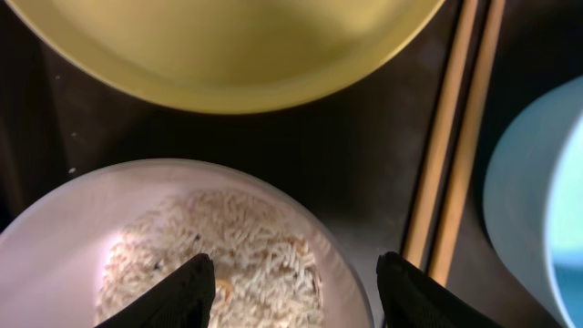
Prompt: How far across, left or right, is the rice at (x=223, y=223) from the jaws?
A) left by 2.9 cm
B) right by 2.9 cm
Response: A

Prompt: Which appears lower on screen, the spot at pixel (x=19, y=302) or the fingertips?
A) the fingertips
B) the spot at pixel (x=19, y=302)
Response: B

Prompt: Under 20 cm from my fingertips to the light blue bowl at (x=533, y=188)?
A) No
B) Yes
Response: B

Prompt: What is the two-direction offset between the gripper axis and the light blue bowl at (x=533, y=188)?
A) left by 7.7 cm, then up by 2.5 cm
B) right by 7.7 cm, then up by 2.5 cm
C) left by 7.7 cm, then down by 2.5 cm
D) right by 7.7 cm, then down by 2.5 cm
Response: B

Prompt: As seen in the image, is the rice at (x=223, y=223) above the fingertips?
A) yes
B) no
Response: A

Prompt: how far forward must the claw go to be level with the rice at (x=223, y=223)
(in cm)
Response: 3.1 cm

